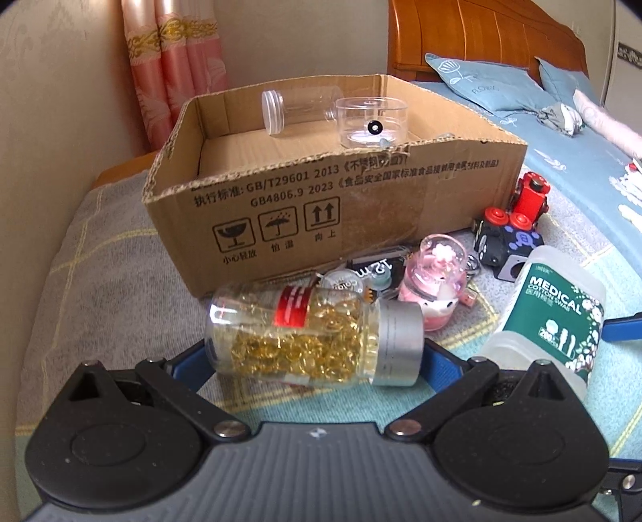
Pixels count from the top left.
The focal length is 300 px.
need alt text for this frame A robot gripper faces a bottle of gold capsules, small toys and an open cardboard box on a bed.
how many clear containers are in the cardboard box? two
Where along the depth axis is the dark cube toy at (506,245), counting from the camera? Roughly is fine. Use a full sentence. The dark cube toy at (506,245) is at a depth of 17 cm.
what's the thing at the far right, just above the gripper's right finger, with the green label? It's a white translucent plastic bottle with a green label that says MEDICAL.
